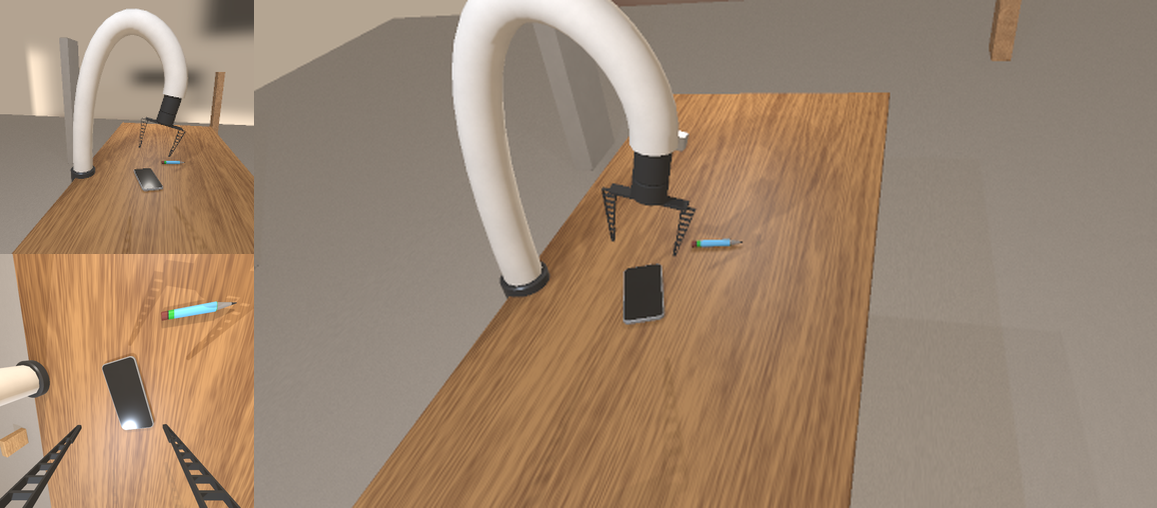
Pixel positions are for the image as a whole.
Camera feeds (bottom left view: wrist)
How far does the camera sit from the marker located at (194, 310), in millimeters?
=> 188 mm
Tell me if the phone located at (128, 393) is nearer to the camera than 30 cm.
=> yes
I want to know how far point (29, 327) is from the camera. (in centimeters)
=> 29.2 cm
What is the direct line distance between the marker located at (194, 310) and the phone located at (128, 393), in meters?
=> 0.171 m
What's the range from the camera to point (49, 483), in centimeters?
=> 42.0 cm
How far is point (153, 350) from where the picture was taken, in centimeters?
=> 23.0 cm
